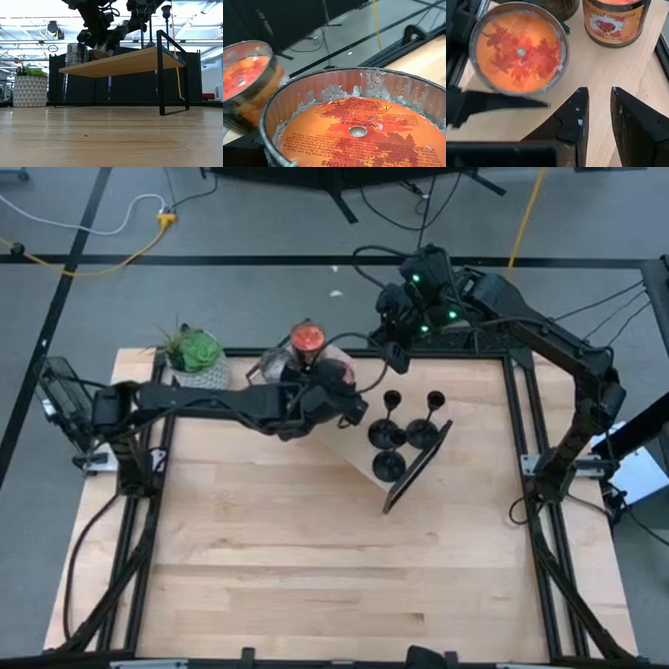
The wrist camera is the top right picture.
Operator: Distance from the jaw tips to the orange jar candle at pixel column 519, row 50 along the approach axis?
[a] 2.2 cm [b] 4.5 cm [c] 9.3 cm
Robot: c
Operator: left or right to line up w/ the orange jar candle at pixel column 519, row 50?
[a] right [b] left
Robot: b
